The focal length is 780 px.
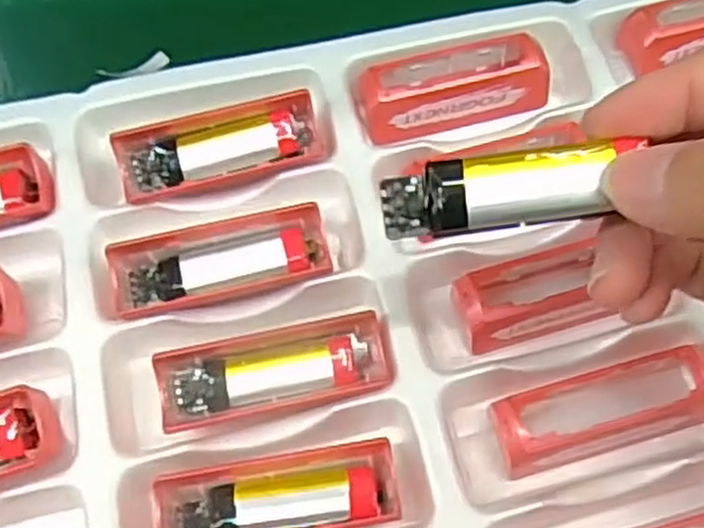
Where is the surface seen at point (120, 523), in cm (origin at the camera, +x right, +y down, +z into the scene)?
(-7.5, 8.4, 26.0)

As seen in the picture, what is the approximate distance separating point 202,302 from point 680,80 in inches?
7.31

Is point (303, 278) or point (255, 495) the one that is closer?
point (255, 495)

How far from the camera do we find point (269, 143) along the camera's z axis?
12.58 inches

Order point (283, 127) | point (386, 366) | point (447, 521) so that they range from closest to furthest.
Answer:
point (447, 521) < point (386, 366) < point (283, 127)

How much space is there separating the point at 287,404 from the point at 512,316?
0.285ft

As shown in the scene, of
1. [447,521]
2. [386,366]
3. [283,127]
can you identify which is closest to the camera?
[447,521]

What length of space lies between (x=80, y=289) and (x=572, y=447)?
187 millimetres

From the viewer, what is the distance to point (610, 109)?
0.18 m

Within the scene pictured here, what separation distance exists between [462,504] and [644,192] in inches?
5.17

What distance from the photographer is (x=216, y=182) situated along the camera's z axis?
31.9 cm

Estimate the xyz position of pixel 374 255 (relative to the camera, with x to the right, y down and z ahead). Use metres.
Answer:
(0.009, -0.003, 0.300)

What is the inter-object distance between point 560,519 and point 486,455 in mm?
34

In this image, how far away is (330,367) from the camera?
0.924ft

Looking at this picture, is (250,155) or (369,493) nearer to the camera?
(369,493)

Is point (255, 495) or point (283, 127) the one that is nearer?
point (255, 495)

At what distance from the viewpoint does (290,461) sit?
26.9cm

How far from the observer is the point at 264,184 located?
32.1 centimetres

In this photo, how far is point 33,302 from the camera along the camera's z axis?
30.6 centimetres

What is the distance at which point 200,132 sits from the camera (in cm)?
31.7

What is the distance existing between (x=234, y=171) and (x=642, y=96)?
0.598 feet

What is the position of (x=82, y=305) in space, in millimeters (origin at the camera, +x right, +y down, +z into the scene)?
(-98, 15, 294)

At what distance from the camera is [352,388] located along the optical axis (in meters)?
0.28
